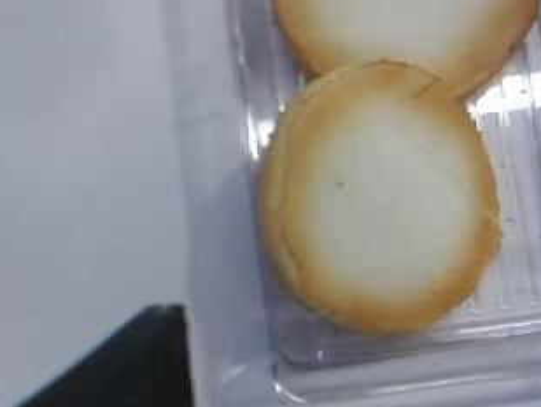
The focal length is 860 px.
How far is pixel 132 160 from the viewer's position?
0.35 meters

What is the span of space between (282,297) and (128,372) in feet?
0.78

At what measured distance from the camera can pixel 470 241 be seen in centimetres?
28.5

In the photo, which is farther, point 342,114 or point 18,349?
point 18,349

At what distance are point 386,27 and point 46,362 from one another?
7.22 inches

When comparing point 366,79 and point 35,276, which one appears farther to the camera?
point 35,276

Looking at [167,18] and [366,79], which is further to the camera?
[167,18]

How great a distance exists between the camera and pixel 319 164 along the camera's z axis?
27.4cm

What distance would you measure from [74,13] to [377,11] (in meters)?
0.13

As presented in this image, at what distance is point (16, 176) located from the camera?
35.8 cm

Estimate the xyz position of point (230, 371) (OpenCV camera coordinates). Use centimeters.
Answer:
(-1.5, 6.4, 33.5)

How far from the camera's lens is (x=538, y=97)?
1.056 ft

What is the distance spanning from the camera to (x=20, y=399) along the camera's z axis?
34.7 cm

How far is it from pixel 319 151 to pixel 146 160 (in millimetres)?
100

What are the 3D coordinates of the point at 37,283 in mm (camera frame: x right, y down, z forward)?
(-91, 31, 351)

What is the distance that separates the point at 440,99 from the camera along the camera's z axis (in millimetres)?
289

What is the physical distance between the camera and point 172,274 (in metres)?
0.34

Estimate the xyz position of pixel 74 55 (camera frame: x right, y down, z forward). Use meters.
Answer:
(-0.079, -0.060, 0.360)

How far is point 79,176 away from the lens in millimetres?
354

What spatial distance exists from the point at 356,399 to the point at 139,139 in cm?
13.4

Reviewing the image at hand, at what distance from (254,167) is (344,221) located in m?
0.08
